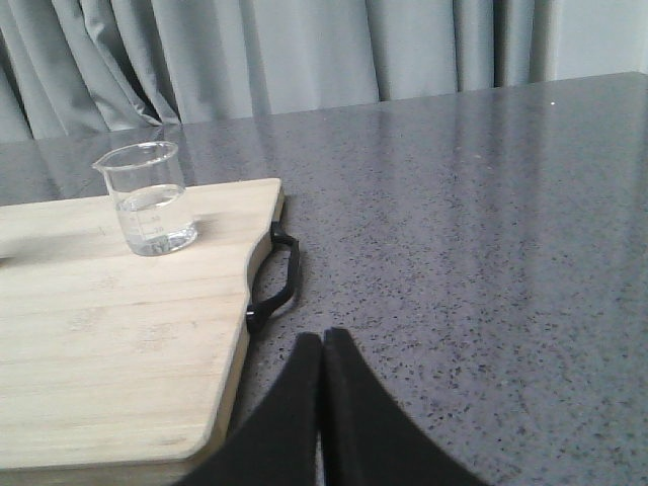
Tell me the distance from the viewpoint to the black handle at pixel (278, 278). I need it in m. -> 0.312 m
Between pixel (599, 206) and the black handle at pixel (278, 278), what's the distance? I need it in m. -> 0.227 m
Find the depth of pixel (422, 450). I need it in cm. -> 7.0 cm
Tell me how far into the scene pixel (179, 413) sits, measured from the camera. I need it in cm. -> 20.5 cm
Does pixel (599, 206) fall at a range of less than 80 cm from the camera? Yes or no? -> yes
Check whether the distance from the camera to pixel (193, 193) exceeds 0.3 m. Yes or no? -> yes
